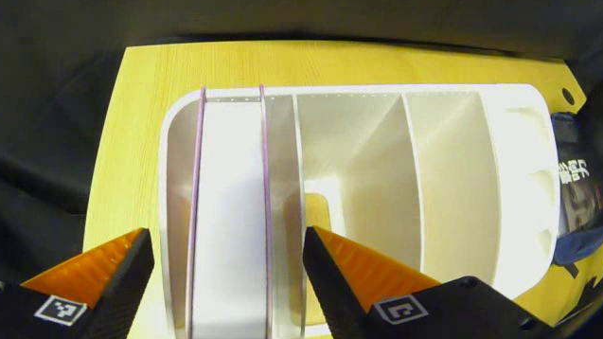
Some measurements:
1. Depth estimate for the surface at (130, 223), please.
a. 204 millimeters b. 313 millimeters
b.
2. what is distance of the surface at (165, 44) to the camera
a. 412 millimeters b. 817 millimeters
a.
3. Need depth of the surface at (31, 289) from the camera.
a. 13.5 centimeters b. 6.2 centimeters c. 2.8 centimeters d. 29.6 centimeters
b.
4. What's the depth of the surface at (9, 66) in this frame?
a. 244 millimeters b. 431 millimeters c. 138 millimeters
a.
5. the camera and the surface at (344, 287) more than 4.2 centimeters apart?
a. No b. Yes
b.
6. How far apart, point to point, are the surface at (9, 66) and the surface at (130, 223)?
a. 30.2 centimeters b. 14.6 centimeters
a.
